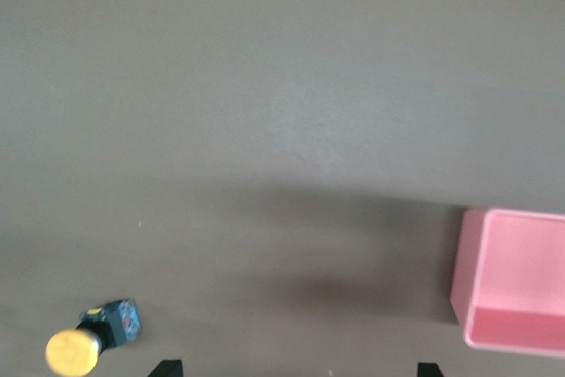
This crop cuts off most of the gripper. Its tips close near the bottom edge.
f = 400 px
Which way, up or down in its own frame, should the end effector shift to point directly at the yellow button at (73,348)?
Down
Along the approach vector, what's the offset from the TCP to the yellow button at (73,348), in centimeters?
14 centimeters
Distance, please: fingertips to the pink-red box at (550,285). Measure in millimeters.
297 millimeters
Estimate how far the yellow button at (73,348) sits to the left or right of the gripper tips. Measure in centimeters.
Left by 19 centimeters
